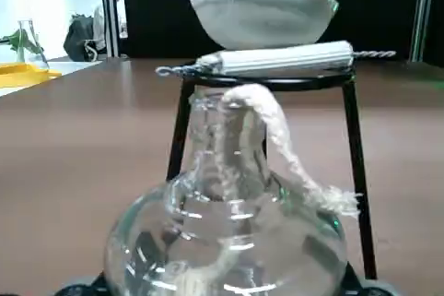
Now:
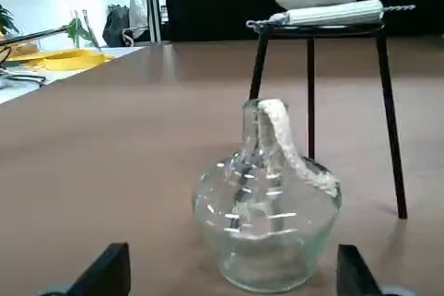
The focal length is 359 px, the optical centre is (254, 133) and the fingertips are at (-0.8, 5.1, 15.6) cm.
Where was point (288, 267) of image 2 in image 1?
out of view
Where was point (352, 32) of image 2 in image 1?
[310, 88]
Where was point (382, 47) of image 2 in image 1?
[350, 97]
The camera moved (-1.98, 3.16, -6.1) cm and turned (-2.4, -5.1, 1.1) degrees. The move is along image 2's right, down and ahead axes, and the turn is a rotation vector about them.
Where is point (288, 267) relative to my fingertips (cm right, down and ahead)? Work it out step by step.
Match in image 1: out of view, so can't triangulate
Estimated depth ≈ 17.3 cm
Right of the camera = (x - centre x) · depth / focal length = (288 - 254) · 17.3 / 359 = 1.6 cm
Down from the camera = (y - centre y) · depth / focal length = (267 - 133) · 17.3 / 359 = 6.5 cm
Offset = (right, down, depth) - fingertips = (1.6, 6.5, 17.3) - (-0.8, 5.1, 15.6) = (2.4, 1.4, 1.7) cm
Between the fingers? no
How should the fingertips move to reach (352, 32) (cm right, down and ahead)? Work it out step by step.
Match in image 1: (310, 88)
Lens distortion: small
Corrected for the turn = (310, 88) rotated by (2.4, 5.1, -1.1) degrees = (343, 70)
Disparity in y = 70 - 32 = 38 px
Pixels from centre = 70 - 133 = -63 px
Depth = (focal length · move down - pixels from centre · move ahead) / disparity = (359 · 3.16 - (-63) · (-6.1)) / 38 = (1134.44 - 384.3) / 38 = 750.14 / 38 = 19.7 cm
Right of the camera = (x - centre x) · depth / focal length = (352 - 254) · 19.7 / 359 = 5.4 cm
Down from the camera = (y - centre y) · depth / focal length = (32 - 133) · 19.7 / 359 = -5.5 cm
Offset = (right, down, depth) - fingertips = (5.4, -5.5, 19.7) - (-0.8, 5.1, 15.6) = (6.2, -10.6, 4.1) cm
Between the fingers? no
